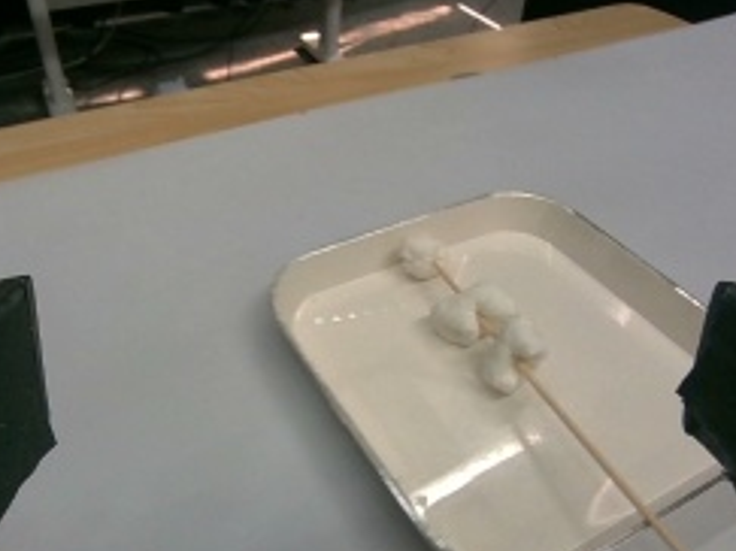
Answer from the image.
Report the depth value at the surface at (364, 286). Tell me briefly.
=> The surface at (364, 286) sits 11.2 in from the camera.
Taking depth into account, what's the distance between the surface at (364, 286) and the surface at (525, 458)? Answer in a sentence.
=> The direct distance between the surface at (364, 286) and the surface at (525, 458) works out to 3.8 in.
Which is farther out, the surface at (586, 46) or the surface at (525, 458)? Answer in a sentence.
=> Comparing the surface at (586, 46) with the surface at (525, 458), the object at greater depth is the surface at (586, 46).
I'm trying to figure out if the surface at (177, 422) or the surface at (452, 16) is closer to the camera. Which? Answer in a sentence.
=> Comparing how far the surface at (177, 422) and the surface at (452, 16) are from the camera, the nearer is the surface at (177, 422).
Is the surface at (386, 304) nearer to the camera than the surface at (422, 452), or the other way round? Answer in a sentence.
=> For the surface at (422, 452) versus the surface at (386, 304), closer to the camera is the surface at (422, 452).
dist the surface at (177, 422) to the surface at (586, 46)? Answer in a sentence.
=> Measured point to point, the surface at (177, 422) and the surface at (586, 46) are 18.2 in apart.
